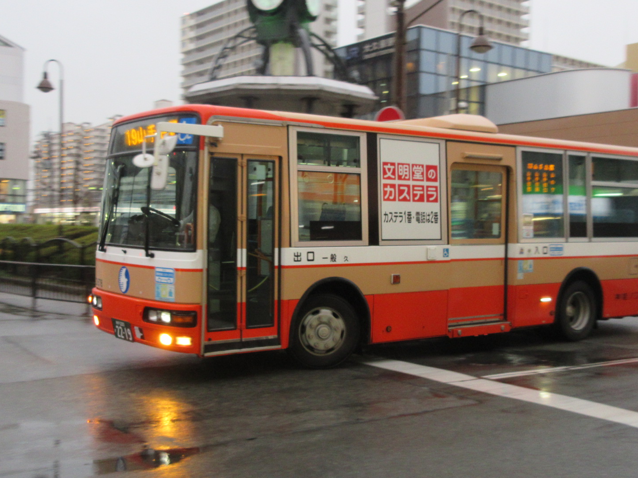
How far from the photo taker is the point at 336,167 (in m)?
7.94

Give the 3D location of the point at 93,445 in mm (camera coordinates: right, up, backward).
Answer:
(-1770, -1623, -5179)

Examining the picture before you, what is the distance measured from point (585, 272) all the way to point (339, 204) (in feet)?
15.7

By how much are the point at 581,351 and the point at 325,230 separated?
4578 millimetres

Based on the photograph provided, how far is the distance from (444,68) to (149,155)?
143ft

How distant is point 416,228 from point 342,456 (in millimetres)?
4164

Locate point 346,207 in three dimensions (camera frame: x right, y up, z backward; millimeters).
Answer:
(332, 381, -7979)

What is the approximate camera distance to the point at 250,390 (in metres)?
6.99

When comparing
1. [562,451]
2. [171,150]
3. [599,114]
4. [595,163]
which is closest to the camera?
[562,451]

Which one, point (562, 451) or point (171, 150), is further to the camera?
point (171, 150)

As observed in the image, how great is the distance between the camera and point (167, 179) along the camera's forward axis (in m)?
7.12

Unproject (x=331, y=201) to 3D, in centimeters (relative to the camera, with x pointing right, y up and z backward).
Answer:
(15, 45, -788)

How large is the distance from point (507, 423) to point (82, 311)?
944 centimetres

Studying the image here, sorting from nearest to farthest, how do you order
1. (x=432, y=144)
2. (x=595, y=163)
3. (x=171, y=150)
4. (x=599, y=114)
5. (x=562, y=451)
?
(x=562, y=451)
(x=171, y=150)
(x=432, y=144)
(x=595, y=163)
(x=599, y=114)

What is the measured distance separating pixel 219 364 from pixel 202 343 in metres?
1.50

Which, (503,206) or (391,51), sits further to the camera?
(391,51)

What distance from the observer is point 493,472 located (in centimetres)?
471

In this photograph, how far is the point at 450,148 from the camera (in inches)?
355

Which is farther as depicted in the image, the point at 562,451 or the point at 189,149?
the point at 189,149

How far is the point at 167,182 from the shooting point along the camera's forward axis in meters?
7.14

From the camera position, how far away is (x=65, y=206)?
49.6 m

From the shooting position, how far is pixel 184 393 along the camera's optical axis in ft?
22.5

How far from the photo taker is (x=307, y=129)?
7.72 m
